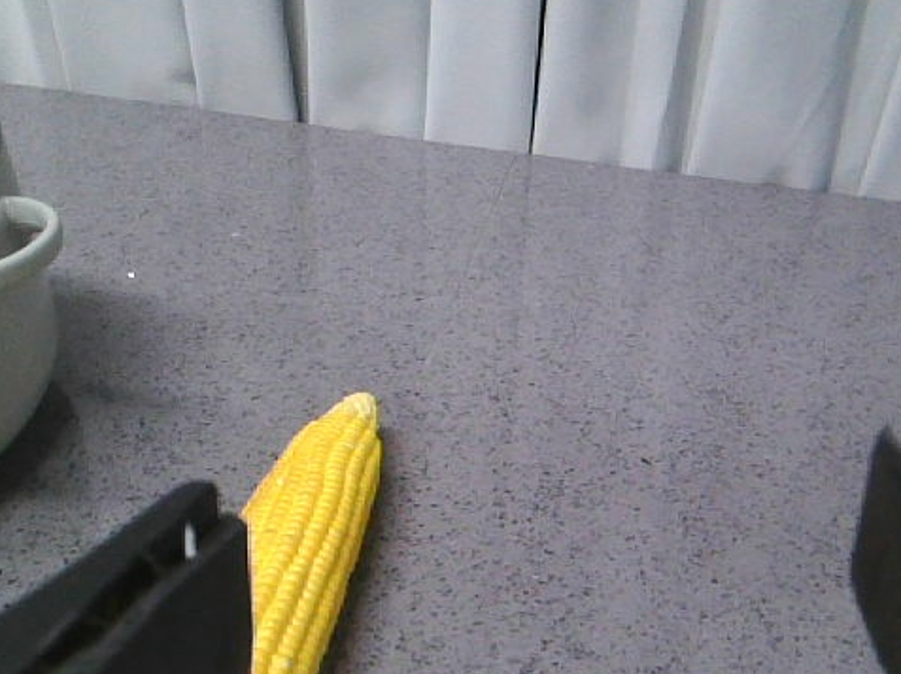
Distance from the end of the fingers to the corn at (x=310, y=556), please. I need it in metres.
Something like 0.242 m.
